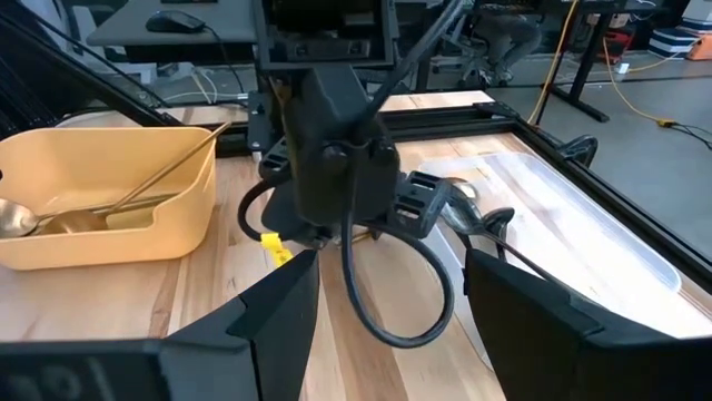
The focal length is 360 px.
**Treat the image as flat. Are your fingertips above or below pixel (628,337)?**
The fingertips appear above pixel (628,337) in the image.

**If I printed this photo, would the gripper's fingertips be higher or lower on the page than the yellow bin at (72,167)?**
In the photo, the gripper's fingertips appear lower than the yellow bin at (72,167).

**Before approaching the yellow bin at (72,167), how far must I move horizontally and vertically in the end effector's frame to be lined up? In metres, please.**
You'd move 0.34 metres to the left and 0.05 metres down.

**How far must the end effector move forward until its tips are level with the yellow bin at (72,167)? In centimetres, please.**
It's 29 centimetres.

